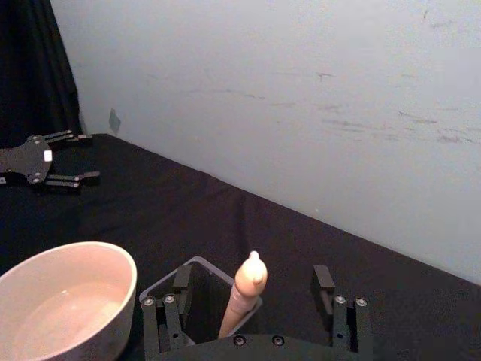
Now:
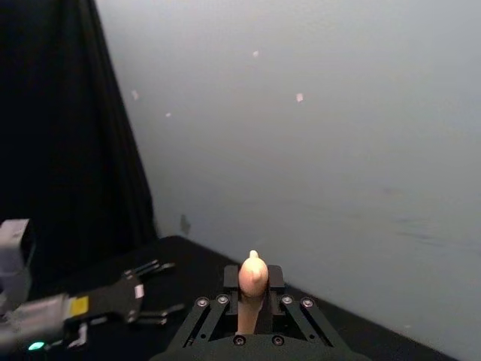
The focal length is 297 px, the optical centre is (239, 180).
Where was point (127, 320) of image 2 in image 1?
[31, 181]
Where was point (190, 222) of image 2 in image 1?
[120, 118]
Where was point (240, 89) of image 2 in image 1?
out of view
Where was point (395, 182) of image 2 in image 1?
[331, 64]
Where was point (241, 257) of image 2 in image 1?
[172, 154]
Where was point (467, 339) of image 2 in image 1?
[365, 216]
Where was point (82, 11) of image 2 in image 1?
out of view
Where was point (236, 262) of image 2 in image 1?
[167, 158]
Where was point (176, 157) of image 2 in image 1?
[104, 38]
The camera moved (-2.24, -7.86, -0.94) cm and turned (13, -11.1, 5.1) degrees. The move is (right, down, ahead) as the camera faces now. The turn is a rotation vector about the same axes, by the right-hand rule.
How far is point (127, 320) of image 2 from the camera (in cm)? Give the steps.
In image 1: (31, 181)
Lens distortion: small
With the camera's turn undone = (31, 181) rotated by (-13, 11.1, -5.1) degrees = (106, 261)
Shift in y = 261 - 320 = -59 px
Pixels from centre = 261 - 180 = 81 px
Depth = (focal length * move down - pixels from centre * move ahead) / shift = (297 * (-7.86) - 81 * (-0.94)) / (-59) = (-2334.42 - (-76.14)) / (-59) = -2258.28 / (-59) = 38.3 cm
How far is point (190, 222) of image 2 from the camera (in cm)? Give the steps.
In image 1: (120, 118)
Lens distortion: small
With the camera's turn undone = (120, 118) rotated by (-13, 11.1, -5.1) degrees = (183, 195)
Shift in y = 195 - 222 = -27 px
Pixels from centre = 195 - 180 = 15 px
Depth = (focal length * move down - pixels from centre * move ahead) / shift = (297 * (-7.86) - 15 * (-0.94)) / (-27) = (-2334.42 - (-14.1)) / (-27) = -2320.32 / (-27) = 85.9 cm
